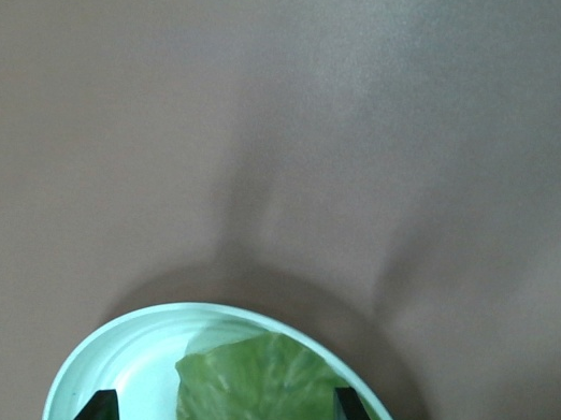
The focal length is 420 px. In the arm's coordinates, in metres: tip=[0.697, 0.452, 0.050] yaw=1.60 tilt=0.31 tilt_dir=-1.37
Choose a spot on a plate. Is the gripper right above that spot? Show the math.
Plate: at (112, 358)
Going straight down, the gripper lands at: (246, 368)
Error right in the picture ≈ -0.073 m
Error up in the picture ≈ -0.005 m, ignoring height (the point only appears above the landing spot because of the viewpoint)
Picture right, in the arm's axes = (cos(yaw), sin(yaw)) = (cos(1.60), sin(1.60)) = (-0.029, 1.000)
Picture up, in the arm's axes = (-sin(yaw), cos(yaw)) = (-1.000, -0.029)
Move = error right · picture right + error up · picture up = -0.073 · (-0.029, 1.000) + (-0.005) · (-1.000, -0.029) = (0.007, -0.073) m
New position = tip + move = (0.697, 0.452) + (0.007, -0.073) = (0.704, 0.379) m
Distance to move = √(0.007² + (-0.073)²) = 0.073 m
Lined up (within 0.02 m)? 0.073 ≥ 0.02, so no
